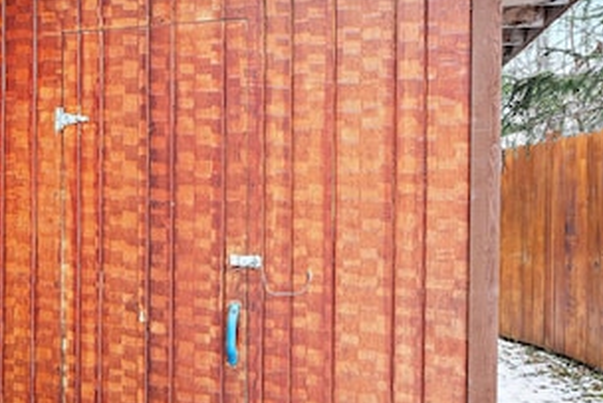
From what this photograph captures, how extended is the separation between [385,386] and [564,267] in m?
4.36

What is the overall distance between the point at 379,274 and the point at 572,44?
1049 centimetres

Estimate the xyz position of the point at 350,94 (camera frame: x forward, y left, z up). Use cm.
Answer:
(235, -17, 44)

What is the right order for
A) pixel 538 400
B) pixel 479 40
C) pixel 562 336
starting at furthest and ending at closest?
1. pixel 562 336
2. pixel 538 400
3. pixel 479 40

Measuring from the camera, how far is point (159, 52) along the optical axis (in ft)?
7.74

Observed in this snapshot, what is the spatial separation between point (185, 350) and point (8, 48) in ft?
5.36

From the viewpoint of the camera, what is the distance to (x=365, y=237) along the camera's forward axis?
92.6 inches

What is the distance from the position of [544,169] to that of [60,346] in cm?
544

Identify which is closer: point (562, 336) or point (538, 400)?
point (538, 400)

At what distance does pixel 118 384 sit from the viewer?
2355mm

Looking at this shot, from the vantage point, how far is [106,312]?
7.76 feet

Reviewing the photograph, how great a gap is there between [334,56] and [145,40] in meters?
0.82

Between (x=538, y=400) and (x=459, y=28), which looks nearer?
(x=459, y=28)

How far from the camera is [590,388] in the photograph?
5268mm

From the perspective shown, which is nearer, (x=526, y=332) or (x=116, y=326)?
(x=116, y=326)

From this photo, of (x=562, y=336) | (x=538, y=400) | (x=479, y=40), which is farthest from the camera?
(x=562, y=336)

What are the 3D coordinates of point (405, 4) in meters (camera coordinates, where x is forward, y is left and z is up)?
(2.35, -0.38, 0.78)

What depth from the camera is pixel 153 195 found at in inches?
92.7

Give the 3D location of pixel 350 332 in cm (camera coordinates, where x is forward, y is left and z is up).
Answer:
(234, -17, -54)

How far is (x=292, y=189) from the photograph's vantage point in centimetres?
235

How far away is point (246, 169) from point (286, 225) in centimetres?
29

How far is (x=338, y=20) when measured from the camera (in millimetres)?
2350

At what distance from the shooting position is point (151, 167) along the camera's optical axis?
92.7 inches
